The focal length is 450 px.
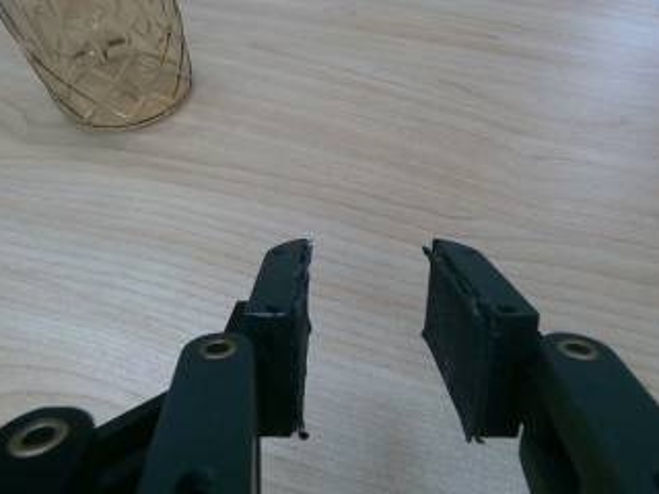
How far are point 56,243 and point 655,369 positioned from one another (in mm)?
229

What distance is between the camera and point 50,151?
21.4 cm

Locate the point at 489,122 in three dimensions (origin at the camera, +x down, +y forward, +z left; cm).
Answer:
(-6.4, 22.8, -8.2)

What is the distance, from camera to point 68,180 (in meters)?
0.203

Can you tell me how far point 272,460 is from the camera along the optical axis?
0.443 ft

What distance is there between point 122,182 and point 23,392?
0.314 ft

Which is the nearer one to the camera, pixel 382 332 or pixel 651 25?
pixel 382 332

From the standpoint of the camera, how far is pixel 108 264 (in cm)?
17.6

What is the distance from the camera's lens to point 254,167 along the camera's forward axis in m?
0.208

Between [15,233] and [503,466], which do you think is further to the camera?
[15,233]

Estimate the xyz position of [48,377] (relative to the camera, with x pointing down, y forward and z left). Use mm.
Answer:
(44, 149, 94)

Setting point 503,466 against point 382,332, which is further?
point 382,332

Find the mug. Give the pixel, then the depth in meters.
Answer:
(101, 56), 0.196 meters

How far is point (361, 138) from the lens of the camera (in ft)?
0.722

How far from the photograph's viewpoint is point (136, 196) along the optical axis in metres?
0.197

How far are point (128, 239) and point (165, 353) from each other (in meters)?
0.055

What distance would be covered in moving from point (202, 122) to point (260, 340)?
0.180 m

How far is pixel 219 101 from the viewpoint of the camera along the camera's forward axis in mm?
237
